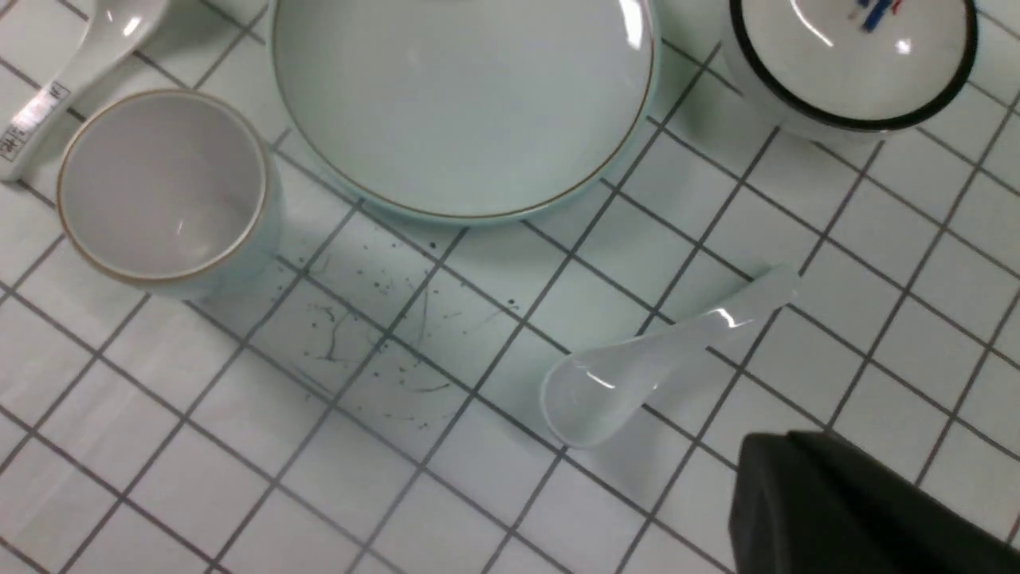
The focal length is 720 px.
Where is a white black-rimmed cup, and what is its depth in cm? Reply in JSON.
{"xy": [848, 66], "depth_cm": 37.2}
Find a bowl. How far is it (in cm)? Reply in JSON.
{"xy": [168, 186], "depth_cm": 29.7}
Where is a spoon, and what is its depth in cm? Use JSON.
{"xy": [125, 26], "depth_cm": 33.6}
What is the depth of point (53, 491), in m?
0.302
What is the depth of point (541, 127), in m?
0.359
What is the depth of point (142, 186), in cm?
28.7
